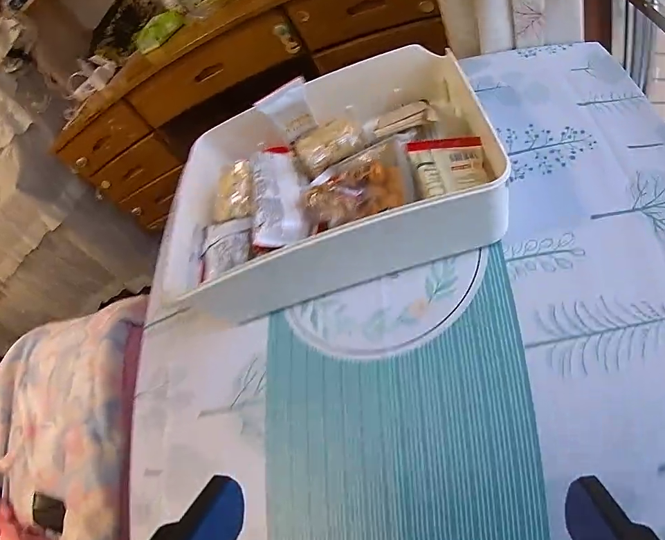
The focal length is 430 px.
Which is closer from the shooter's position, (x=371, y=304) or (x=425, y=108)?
(x=371, y=304)

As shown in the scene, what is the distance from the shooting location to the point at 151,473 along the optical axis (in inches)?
15.60

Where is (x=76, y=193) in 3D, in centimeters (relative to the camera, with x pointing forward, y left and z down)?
(129.4, 91.0, -31.7)

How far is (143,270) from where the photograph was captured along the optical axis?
155.9cm

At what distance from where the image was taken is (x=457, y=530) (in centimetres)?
24.9

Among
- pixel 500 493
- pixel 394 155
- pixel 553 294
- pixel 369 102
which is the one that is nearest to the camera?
pixel 500 493

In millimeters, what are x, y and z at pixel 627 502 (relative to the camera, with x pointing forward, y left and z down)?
(205, -202, 153)

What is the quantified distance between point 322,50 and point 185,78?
1.170ft

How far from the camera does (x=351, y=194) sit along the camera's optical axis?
1.153ft

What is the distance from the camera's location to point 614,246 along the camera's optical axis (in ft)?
1.004

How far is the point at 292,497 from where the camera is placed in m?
0.316

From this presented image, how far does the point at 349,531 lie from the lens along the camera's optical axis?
0.282 meters

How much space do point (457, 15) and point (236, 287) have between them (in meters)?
0.459

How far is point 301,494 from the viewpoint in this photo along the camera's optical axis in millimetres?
314

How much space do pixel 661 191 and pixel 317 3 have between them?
831 millimetres

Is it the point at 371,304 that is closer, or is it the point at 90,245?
the point at 371,304

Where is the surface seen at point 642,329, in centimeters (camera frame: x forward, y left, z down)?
(26.2, -23.8, 3.6)

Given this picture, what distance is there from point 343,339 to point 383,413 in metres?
0.078

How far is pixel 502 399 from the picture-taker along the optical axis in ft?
0.935

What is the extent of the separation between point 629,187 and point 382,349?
283 mm

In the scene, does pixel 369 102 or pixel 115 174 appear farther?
pixel 115 174

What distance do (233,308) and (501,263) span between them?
248 mm

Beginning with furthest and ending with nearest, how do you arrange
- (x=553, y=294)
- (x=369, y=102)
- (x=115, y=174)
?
(x=115, y=174)
(x=369, y=102)
(x=553, y=294)
